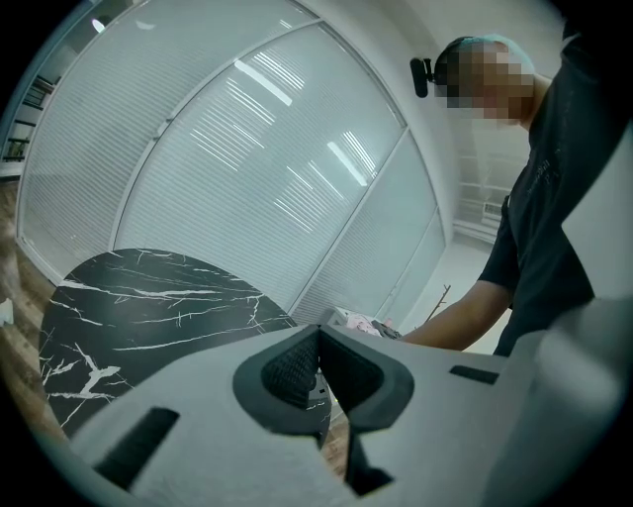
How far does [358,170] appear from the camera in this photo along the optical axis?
88.4cm

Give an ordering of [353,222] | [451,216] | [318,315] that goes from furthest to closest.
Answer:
[451,216] → [318,315] → [353,222]

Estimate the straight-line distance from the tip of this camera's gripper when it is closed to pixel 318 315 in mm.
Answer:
1094

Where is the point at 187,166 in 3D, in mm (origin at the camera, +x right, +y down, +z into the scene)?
(-553, -361, 466)

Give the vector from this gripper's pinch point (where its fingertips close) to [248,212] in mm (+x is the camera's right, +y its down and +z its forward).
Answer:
(-337, -242, 559)

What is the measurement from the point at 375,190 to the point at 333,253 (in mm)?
542

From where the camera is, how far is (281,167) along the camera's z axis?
0.673 meters

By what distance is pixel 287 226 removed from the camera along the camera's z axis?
0.786 metres

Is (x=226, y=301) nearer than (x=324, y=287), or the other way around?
(x=226, y=301)

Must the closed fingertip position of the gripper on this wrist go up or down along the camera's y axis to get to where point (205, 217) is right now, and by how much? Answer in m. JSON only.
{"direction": "up", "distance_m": 0.208}

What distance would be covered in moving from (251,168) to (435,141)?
74.83 inches

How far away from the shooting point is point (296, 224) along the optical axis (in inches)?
31.79

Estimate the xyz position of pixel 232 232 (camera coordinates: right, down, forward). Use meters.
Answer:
(-0.404, -0.093, 0.658)

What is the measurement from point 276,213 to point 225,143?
41.3cm

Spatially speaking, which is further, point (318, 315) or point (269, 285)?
point (318, 315)

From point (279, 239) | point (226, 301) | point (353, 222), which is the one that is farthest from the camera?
point (353, 222)

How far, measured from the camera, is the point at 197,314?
33.9 cm

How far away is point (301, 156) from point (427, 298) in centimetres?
256.8

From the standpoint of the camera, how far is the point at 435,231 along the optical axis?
1.702 meters

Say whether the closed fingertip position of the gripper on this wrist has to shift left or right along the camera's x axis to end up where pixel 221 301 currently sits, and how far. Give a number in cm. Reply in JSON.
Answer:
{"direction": "left", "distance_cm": 34.7}

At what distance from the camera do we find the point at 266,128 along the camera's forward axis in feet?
1.869

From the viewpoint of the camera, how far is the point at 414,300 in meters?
2.029

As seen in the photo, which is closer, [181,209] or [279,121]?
[181,209]

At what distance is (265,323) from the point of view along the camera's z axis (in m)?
0.521

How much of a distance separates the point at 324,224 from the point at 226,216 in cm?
53.6

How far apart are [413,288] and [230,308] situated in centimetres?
218.9

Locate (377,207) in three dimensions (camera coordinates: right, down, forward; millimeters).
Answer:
(447, -329, 1047)
